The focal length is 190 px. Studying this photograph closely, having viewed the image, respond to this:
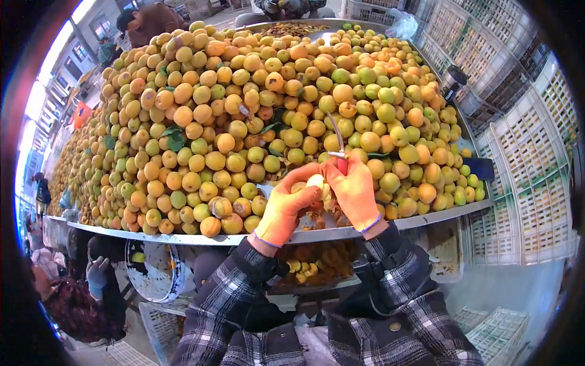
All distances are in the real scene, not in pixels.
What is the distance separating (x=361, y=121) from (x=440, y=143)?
28.3cm

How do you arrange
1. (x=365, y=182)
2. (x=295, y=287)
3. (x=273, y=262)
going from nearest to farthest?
(x=365, y=182)
(x=273, y=262)
(x=295, y=287)

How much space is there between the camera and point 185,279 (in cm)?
50.3

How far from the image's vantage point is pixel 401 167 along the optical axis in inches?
15.77

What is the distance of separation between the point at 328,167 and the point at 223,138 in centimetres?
26.1

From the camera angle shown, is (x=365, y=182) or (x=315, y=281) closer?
(x=365, y=182)

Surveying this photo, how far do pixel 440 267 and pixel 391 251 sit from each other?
712mm

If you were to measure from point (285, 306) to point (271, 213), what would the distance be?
60.8cm

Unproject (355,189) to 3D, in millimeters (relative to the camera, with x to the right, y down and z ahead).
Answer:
(86, 4, 287)

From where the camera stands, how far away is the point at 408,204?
1.311 feet

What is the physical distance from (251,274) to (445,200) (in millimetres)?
516

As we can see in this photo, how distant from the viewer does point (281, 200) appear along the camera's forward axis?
1.019 feet

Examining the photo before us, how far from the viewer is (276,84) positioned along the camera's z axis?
1.319 ft

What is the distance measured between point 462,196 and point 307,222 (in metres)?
0.47

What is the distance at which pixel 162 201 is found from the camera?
0.38 metres

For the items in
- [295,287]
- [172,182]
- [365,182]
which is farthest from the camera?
[295,287]

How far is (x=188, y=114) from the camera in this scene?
35.2 cm

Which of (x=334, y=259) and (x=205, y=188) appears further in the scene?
(x=334, y=259)

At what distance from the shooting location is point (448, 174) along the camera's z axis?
399mm

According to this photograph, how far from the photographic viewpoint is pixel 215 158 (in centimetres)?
41.0

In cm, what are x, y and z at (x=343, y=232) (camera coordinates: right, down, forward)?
(9.3, 9.8, 39.5)

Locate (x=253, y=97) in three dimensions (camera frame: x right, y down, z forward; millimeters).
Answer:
(-113, -214, 398)

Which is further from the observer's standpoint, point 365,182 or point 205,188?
point 205,188
